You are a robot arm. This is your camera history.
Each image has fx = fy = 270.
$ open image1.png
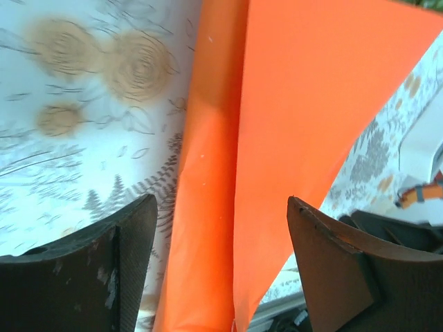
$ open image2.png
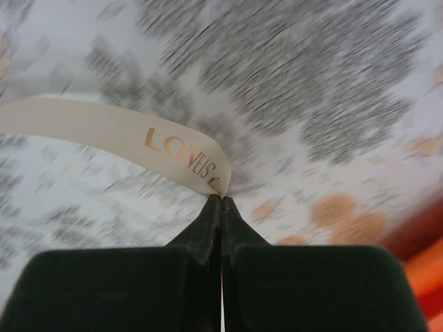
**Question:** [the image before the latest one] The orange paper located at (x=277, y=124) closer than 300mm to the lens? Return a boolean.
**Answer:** True

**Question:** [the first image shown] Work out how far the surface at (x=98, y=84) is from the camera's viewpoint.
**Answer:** About 159mm.

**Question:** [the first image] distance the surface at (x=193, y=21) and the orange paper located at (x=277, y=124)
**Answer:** Roughly 98mm.

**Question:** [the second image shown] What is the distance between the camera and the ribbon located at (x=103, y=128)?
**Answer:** It's roughly 114mm from the lens.

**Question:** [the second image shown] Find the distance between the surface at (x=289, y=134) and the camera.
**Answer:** It's 137mm away.

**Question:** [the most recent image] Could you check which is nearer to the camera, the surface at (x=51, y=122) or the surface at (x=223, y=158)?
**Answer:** The surface at (x=51, y=122) is closest.

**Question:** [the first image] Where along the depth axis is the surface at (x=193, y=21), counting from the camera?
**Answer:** It's about 179mm away.

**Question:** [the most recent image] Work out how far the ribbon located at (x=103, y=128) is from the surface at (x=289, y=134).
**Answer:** Roughly 87mm.

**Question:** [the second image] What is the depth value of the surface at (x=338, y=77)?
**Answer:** I'd estimate 123mm.

